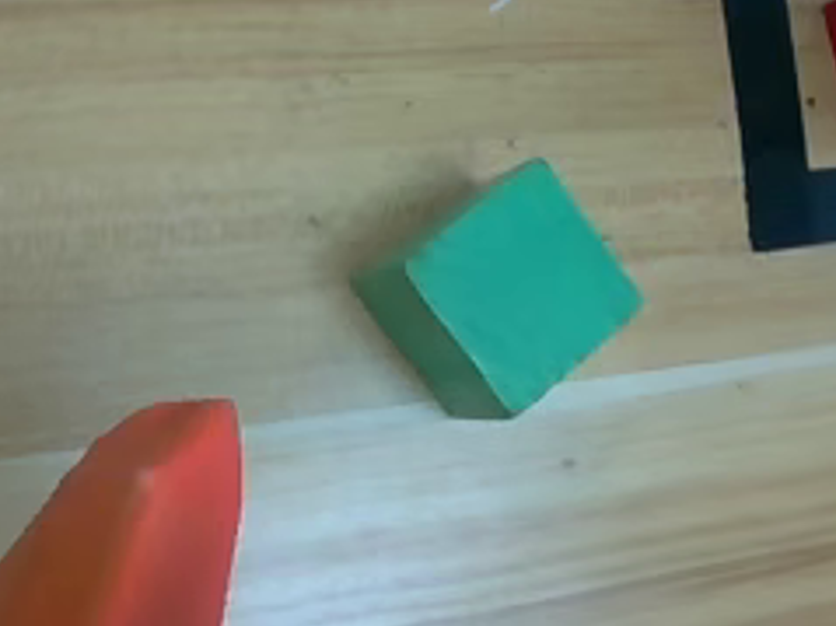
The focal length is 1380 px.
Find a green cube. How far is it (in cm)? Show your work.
Position in the image: (512, 292)
Edges: (410, 363), (596, 232)
Size in pixels = sqrt((596 - 410)**2 + (363 - 232)**2) = 228 px
True size ~ 5.1 cm
Distance = focal length * true size / size in pixels = 1380 * 5.1 / 228 = 30.9 cm
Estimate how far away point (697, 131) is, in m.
0.353
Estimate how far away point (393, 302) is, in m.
0.299
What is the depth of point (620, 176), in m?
0.344
